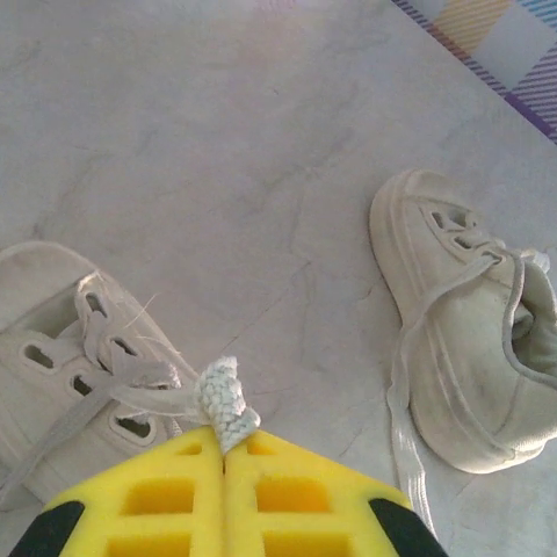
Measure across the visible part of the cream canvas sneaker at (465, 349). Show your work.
True size ~ 23.2 cm
Edges: (391, 179), (515, 463)
Size in pixels = sqrt((515 - 391)**2 + (463 - 179)**2) = 310 px
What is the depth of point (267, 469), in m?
0.072
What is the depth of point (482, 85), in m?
0.639
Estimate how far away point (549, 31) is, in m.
0.629
